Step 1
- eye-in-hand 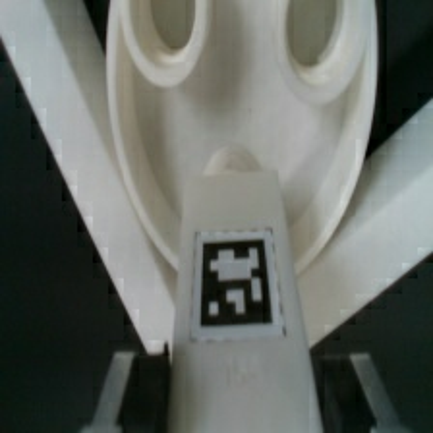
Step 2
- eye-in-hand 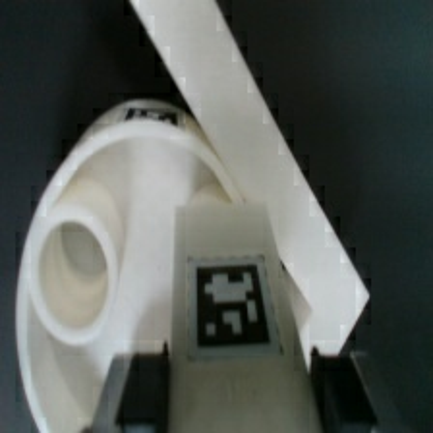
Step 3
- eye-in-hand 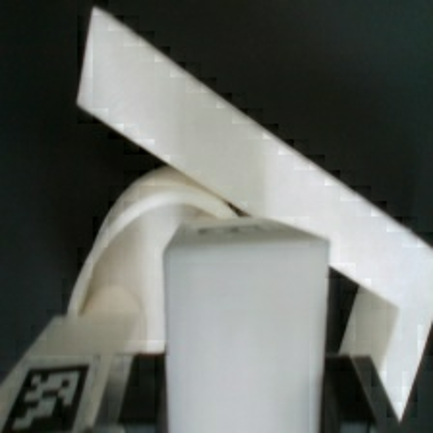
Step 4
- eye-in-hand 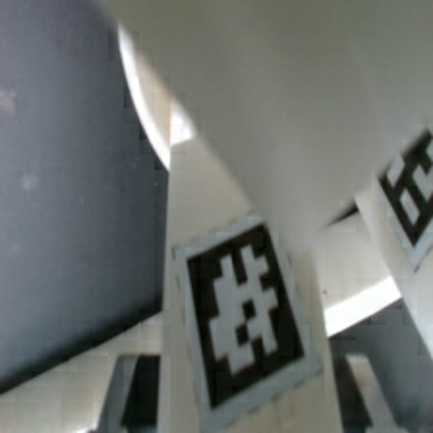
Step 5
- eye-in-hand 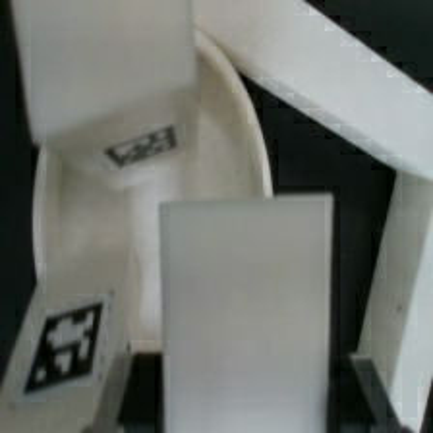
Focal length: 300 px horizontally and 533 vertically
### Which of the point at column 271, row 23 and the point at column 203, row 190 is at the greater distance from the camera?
The point at column 203, row 190

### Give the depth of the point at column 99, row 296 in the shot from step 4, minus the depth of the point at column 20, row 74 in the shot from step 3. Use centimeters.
5.0 cm

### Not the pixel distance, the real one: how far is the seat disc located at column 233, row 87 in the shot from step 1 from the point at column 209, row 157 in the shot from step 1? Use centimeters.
About 2.2 cm

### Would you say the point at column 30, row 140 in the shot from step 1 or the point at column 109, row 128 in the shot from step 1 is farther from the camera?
The point at column 30, row 140 in the shot from step 1

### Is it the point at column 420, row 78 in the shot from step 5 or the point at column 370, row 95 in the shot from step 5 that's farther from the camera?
The point at column 420, row 78 in the shot from step 5

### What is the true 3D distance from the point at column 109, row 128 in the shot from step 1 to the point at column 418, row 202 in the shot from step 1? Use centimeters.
About 12.9 cm

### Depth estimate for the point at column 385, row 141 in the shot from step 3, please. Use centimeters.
About 16.5 cm

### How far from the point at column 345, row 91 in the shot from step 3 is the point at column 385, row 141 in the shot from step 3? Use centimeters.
About 2.9 cm

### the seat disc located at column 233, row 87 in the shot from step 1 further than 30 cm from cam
No

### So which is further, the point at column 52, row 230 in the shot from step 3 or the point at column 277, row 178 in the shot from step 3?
The point at column 52, row 230 in the shot from step 3

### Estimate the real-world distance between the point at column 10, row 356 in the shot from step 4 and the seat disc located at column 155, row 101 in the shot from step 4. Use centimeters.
About 16.1 cm

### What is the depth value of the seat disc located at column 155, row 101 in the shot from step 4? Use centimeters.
About 10.2 cm

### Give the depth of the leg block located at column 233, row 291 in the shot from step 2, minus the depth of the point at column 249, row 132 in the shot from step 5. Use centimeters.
-4.3 cm

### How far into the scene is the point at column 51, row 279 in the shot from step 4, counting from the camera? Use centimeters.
About 17.1 cm

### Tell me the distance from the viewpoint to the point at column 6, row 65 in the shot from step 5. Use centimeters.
About 14.5 cm

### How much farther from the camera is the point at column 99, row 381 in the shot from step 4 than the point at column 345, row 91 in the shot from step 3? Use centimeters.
3.8 cm

